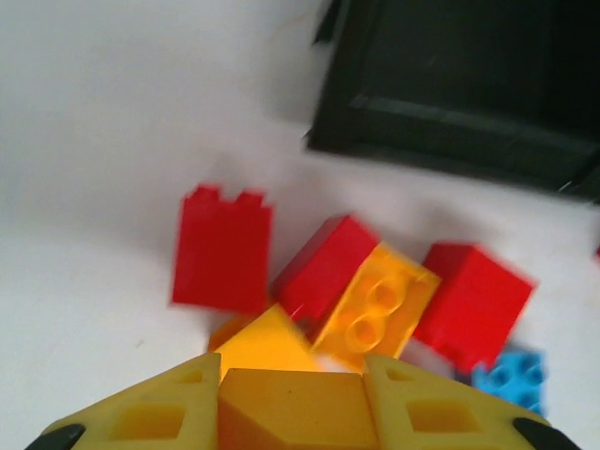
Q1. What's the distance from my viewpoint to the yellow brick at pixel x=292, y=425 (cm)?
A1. 6.7 cm.

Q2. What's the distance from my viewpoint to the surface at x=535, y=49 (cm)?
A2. 19.2 cm.

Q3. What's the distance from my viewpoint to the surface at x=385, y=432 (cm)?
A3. 6.0 cm.

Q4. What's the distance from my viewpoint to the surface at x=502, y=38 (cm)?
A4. 19.0 cm.

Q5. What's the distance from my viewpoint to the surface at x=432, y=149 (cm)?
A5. 15.0 cm.

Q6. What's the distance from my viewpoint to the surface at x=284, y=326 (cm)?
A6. 14.2 cm.

